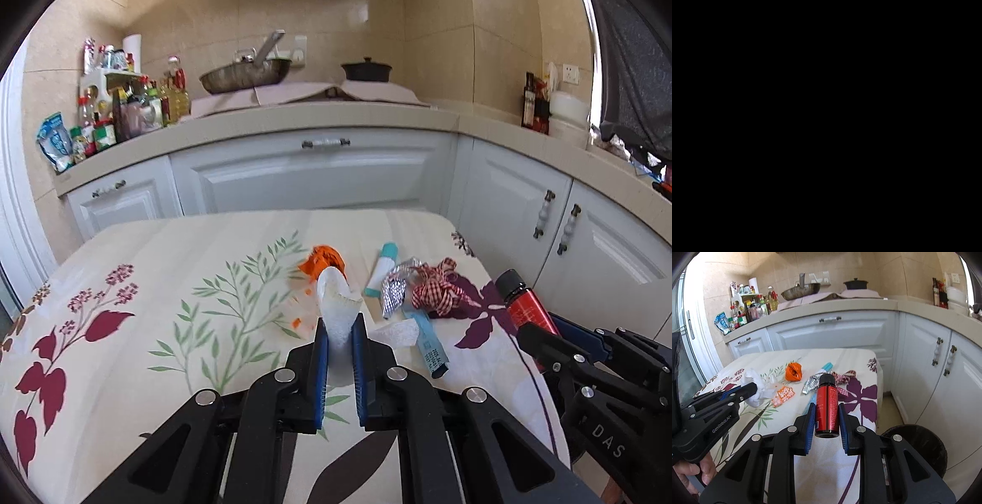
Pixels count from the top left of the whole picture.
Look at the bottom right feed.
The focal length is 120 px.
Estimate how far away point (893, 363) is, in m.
0.739
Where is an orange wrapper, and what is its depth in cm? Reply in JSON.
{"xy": [793, 371], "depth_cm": 28.0}
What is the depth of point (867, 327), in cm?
61.3
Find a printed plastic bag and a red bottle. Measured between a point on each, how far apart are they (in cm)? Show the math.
Printed plastic bag: pixel (783, 395), depth ≈ 23.5 cm
Red bottle: pixel (827, 405), depth ≈ 11.0 cm
Gap in the image plane ≈ 9.2 cm
Depth gap = 23.5 − 11.0 = 12.5 cm
Distance = √(gap in the image plane² + depth gap²) = √(9.2² + 12.5²) = 15.5 cm
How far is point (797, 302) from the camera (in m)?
0.663
